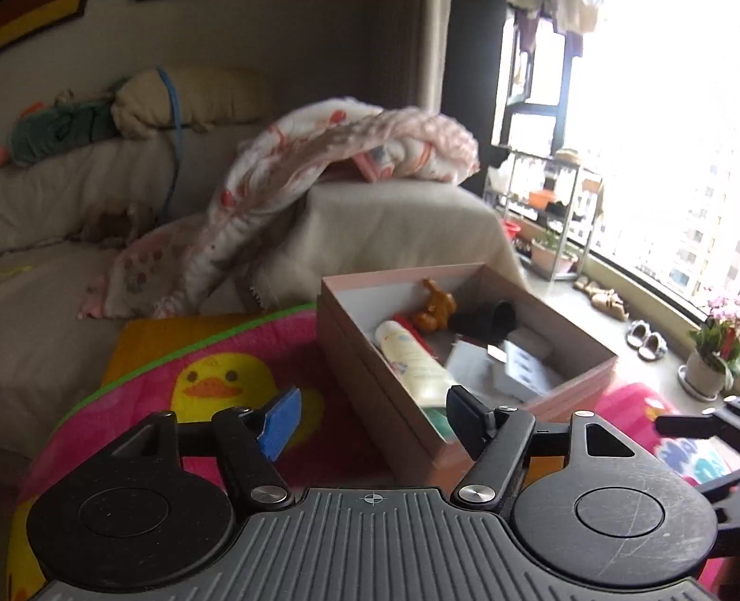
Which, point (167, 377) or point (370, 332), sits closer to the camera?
point (167, 377)

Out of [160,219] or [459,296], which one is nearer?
[459,296]

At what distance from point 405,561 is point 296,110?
1.722 ft

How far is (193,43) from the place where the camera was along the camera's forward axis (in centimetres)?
79.1

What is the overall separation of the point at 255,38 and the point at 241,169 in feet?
2.656

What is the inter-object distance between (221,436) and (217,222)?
0.377m

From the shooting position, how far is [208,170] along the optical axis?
33.16 inches

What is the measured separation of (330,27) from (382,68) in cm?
35.7

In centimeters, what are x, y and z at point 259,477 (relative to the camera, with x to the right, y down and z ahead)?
(-2.3, 3.7, 6.5)

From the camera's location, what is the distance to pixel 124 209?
648mm

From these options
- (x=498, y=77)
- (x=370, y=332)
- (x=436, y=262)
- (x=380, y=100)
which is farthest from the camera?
(x=498, y=77)

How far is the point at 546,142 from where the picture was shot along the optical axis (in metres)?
2.379

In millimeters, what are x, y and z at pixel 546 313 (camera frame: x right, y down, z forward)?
(173, 12, 317)

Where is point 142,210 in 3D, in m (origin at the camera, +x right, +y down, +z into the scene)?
(-0.530, -0.212, 0.680)

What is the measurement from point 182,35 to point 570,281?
8.014 feet

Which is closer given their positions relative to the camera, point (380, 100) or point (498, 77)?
point (380, 100)

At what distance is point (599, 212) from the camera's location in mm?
1863

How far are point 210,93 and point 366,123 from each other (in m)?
0.664

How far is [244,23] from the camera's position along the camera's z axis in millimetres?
815

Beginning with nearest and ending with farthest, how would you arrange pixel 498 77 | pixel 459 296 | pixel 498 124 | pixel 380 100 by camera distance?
1. pixel 459 296
2. pixel 380 100
3. pixel 498 77
4. pixel 498 124

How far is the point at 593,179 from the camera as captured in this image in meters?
1.820

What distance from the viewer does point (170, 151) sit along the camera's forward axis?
786 mm

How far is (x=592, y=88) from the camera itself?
1.861 m
